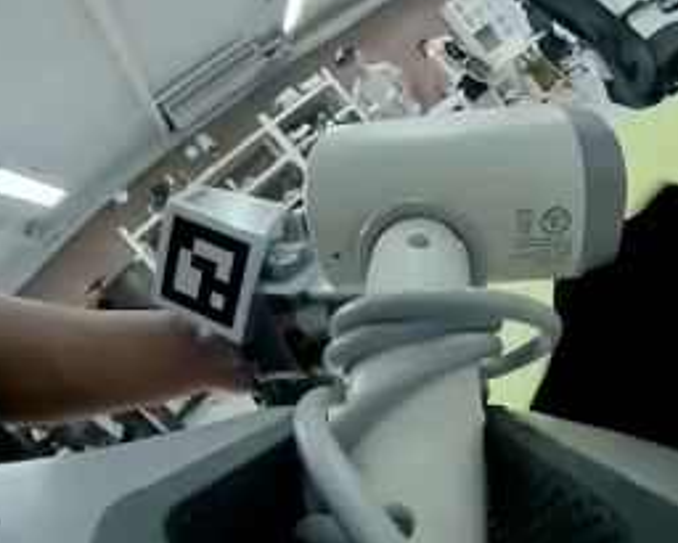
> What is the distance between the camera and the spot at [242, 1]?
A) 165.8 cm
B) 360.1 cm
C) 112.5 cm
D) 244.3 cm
B
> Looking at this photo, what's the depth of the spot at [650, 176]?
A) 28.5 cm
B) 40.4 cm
B
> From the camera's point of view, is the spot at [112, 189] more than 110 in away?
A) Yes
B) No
A
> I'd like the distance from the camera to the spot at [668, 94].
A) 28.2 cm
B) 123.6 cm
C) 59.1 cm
B
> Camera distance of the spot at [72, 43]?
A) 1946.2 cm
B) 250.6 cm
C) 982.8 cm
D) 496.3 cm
B
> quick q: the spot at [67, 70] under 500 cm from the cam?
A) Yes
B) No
A
